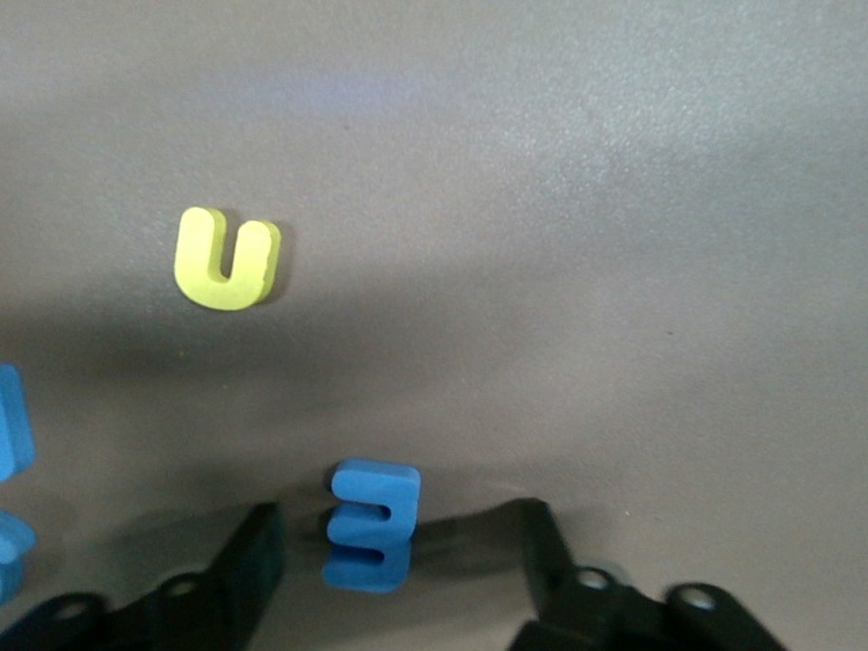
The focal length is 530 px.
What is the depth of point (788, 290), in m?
0.140
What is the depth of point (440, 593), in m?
0.156
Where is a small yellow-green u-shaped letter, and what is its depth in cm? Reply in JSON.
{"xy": [200, 278], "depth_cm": 13.3}
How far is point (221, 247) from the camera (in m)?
0.138
